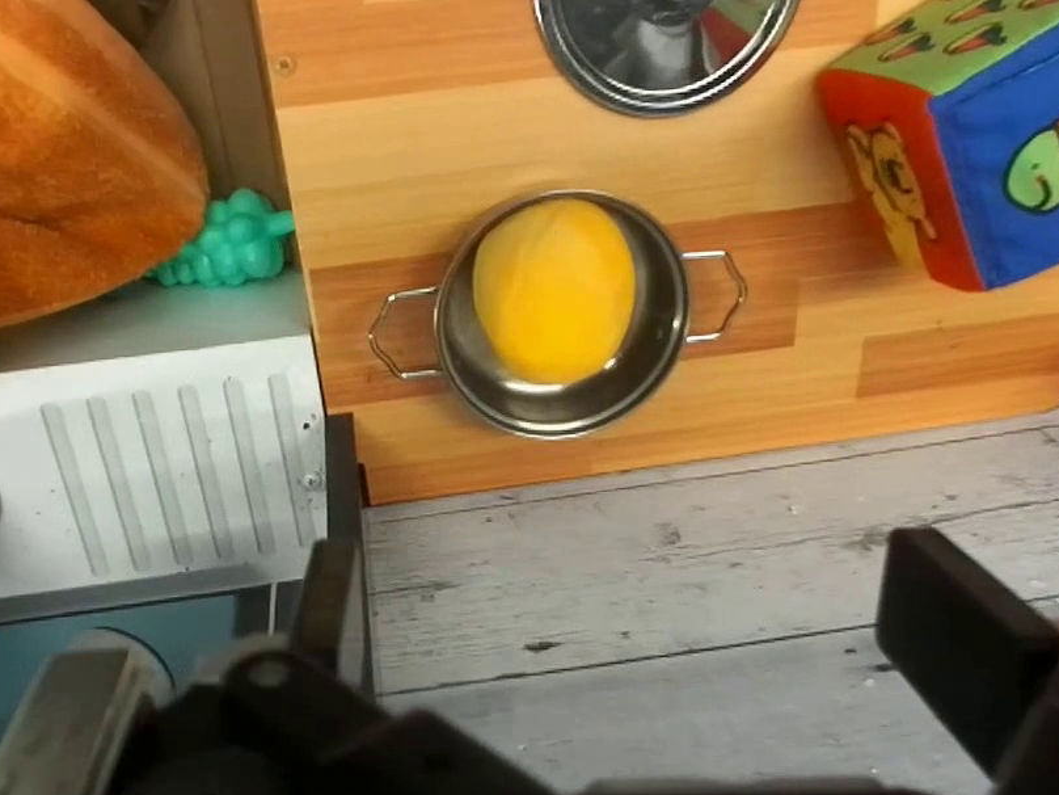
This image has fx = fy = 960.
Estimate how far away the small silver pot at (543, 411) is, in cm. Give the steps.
Actual size ≈ 9.2 cm
Edges: (481, 219), (636, 405)
Apparent size = sqrt((636 - 481)^2 + (405 - 219)^2) = 242 px
Distance from the camera = focal length * actual size / apparent size = 960 * 9.2 / 242 = 36.5 cm
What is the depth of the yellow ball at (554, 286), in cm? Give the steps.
Actual size ≈ 6.8 cm
Edges: (554, 200), (554, 383)
Apparent size = 383 - 200 = 183 px
Distance from the camera = focal length * actual size / apparent size = 960 * 6.8 / 183 = 35.7 cm
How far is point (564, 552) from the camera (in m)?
0.38
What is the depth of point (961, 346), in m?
0.42
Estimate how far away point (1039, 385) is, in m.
0.43
